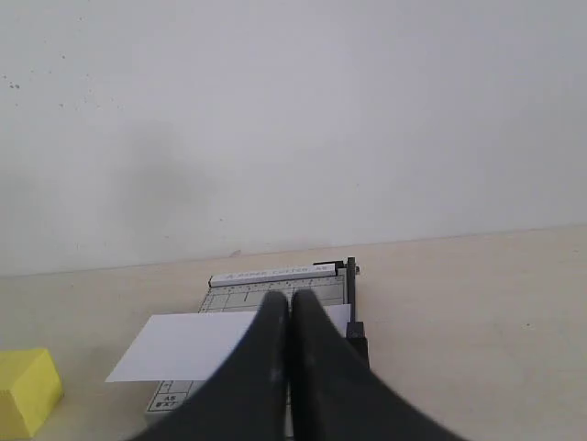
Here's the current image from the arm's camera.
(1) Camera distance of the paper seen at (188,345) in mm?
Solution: about 475 mm
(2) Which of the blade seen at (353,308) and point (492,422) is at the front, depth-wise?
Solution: point (492,422)
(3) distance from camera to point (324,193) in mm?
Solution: about 681 mm
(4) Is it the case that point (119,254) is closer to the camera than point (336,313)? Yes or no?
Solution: no
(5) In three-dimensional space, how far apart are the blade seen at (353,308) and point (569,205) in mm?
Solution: about 378 mm
